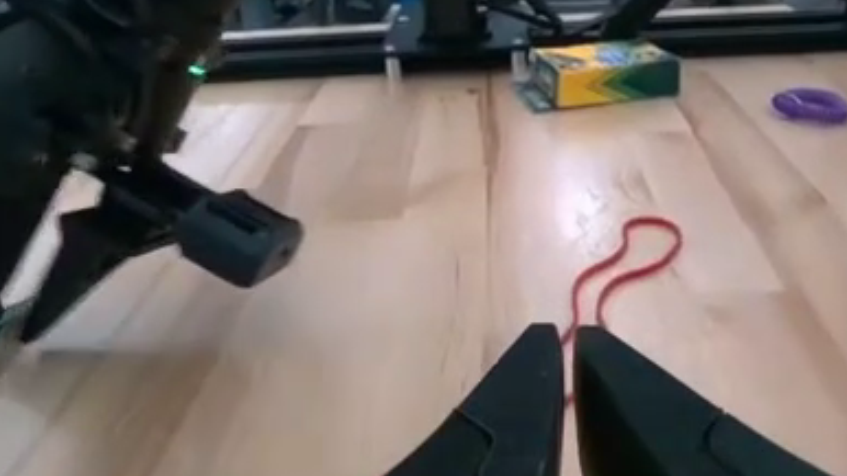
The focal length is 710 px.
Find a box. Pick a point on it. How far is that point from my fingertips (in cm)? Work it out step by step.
Where the fingertips would meet: pixel (569, 363), depth ≈ 11.0 cm
Box: pixel (593, 75), depth ≈ 51.8 cm
Forward = object depth − fingertip depth = 51.8 − 11.0 = 40.8 cm
Right of the fingertips ≈ 5.5 cm
Down from the fingertips ≈ -13.8 cm
Distance = √(forward² + right² + down²) = √(40.8² + 5.5² + (-13.8)²) = 43.4 cm
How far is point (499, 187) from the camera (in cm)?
41.6
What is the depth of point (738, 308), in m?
0.303
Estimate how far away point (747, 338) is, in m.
0.285
